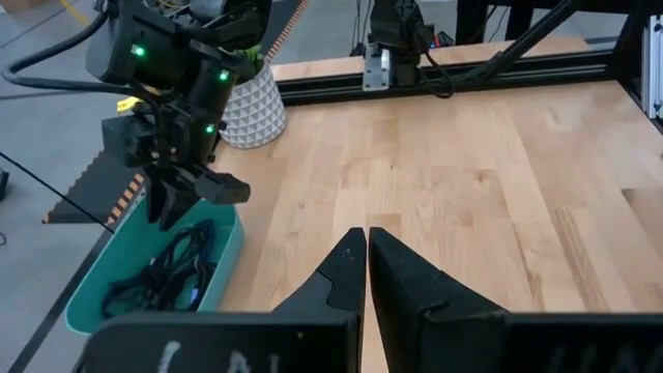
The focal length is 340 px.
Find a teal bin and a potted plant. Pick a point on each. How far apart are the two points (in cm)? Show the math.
Teal bin: pixel (137, 244), depth ≈ 44.3 cm
Potted plant: pixel (254, 115), depth ≈ 57.3 cm
Difference in the image plane ≈ 23.5 cm
Depth difference = 57.3 − 44.3 = 13.0 cm
Total distance = √(difference in the image plane² + depth difference²) = √(23.5² + 13.0²) = 26.9 cm
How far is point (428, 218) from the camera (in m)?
0.450
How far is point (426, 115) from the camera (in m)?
0.596
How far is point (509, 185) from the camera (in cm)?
46.3
